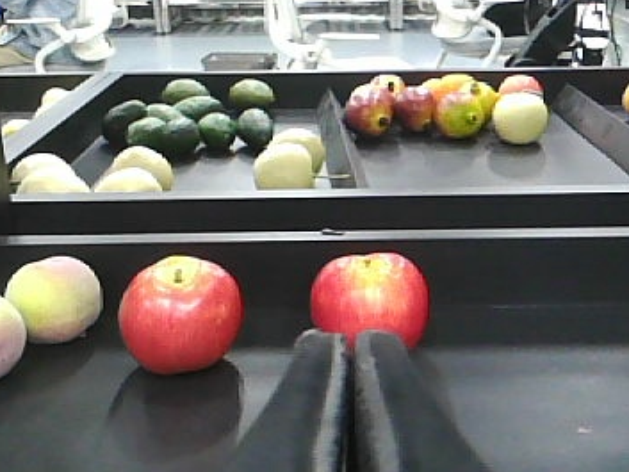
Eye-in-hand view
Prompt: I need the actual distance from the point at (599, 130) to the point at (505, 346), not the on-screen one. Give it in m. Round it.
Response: About 0.69 m.

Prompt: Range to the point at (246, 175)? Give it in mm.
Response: About 1212 mm.

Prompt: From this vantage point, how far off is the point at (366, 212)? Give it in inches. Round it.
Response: About 36 in.

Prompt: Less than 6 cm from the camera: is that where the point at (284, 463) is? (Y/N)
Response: N.

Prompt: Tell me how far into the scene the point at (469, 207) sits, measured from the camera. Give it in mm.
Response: About 913 mm.

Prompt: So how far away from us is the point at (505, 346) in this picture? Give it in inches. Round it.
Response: About 30 in.

